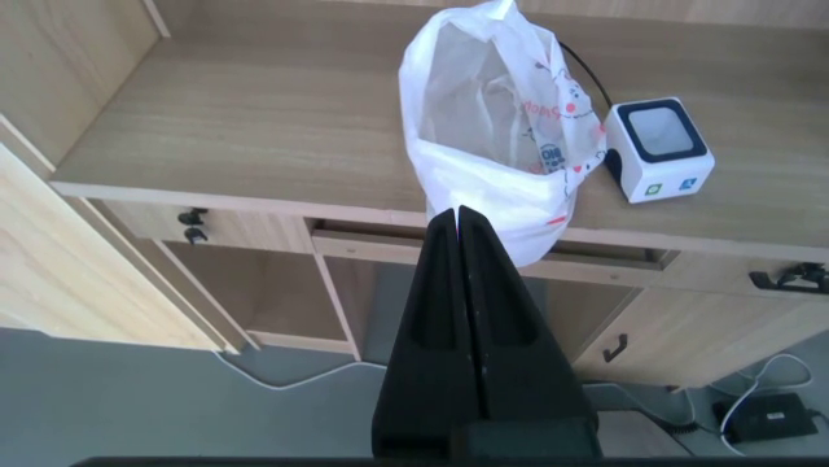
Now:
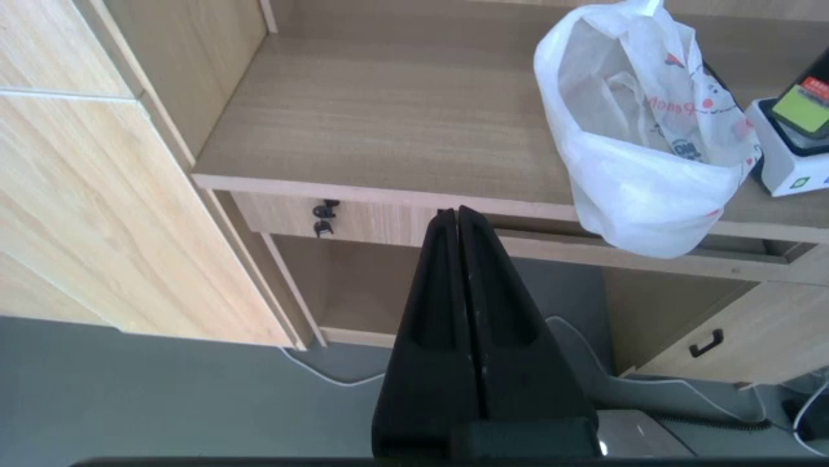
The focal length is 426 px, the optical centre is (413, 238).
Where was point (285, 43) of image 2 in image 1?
[177, 47]
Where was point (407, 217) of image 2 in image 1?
[277, 225]
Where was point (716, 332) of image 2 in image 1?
[622, 337]
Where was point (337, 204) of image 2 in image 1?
[205, 212]
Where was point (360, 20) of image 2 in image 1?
[258, 24]
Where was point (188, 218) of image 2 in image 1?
[65, 225]
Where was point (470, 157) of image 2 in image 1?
[333, 163]
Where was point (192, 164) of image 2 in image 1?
[52, 171]
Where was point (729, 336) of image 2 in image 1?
[636, 341]
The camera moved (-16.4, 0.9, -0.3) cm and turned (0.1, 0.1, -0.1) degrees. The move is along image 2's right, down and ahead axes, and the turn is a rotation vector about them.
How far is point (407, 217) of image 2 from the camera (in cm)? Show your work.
Same point in image 1: (277, 225)
Lens distortion: small
Without the rotation = (277, 225) rotated by (-0.1, -0.1, 0.1) degrees = (276, 225)
Disparity in x = 276 - 407 = -131 px
Pixels from centre = 276 - 413 = -137 px
Depth = (focal length * move right - pixels from centre * move ahead) / disparity = (426 * (-16.4) - (-137) * (-0.3)) / (-131) = (-6986.4 - 41.1) / (-131) = -7027.5 / (-131) = 53.6 cm
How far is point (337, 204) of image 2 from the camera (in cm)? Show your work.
Same point in image 1: (205, 212)
Lens distortion: small
Without the rotation = (205, 212) rotated by (-0.1, -0.1, 0.1) degrees = (204, 212)
Disparity in x = 204 - 337 = -133 px
Pixels from centre = 204 - 413 = -209 px
Depth = (focal length * move right - pixels from centre * move ahead) / disparity = (426 * (-16.4) - (-209) * (-0.3)) / (-133) = (-6986.4 - 62.7) / (-133) = -7049.1 / (-133) = 53.0 cm
